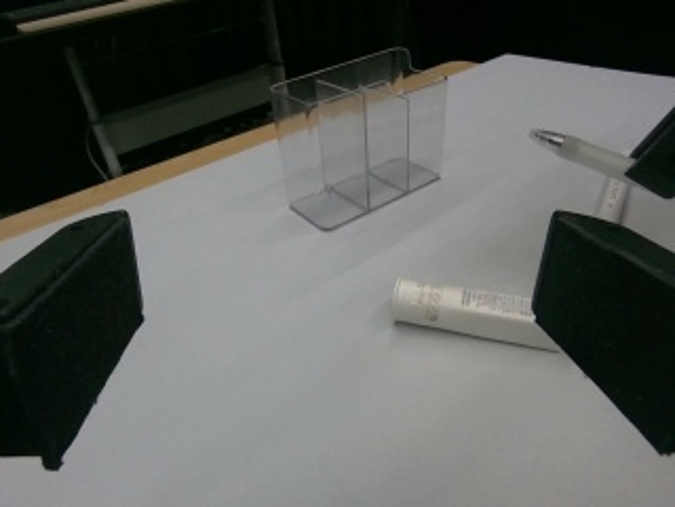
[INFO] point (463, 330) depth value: 25.5 centimeters
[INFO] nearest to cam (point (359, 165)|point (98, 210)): point (359, 165)
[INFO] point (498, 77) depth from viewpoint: 61.8 centimeters
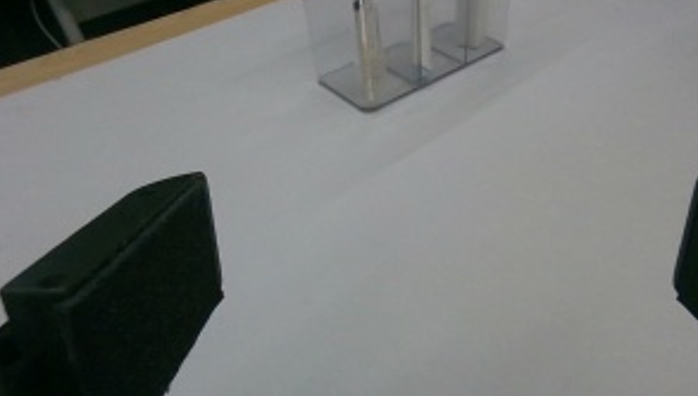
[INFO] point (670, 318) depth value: 18.7 centimeters
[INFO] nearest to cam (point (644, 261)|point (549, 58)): point (644, 261)
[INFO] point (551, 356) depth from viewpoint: 18.3 centimeters
